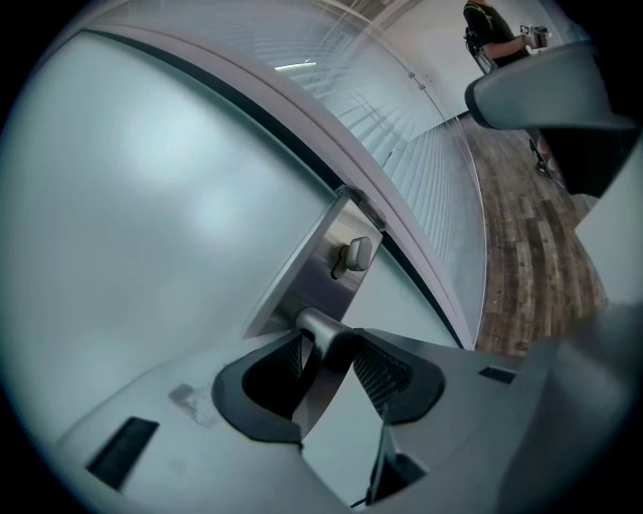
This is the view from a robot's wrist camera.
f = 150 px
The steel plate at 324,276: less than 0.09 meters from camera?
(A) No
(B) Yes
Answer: A
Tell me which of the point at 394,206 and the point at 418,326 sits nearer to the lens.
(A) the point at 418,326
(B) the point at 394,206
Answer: B
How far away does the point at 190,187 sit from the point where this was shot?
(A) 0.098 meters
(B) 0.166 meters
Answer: A
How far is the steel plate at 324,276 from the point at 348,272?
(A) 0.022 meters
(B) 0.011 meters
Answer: A
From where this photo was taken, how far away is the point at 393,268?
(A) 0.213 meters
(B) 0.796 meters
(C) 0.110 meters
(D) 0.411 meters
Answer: A
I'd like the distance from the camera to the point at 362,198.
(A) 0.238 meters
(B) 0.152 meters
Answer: B
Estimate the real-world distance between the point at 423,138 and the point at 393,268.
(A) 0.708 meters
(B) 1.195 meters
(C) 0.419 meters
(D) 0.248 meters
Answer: C
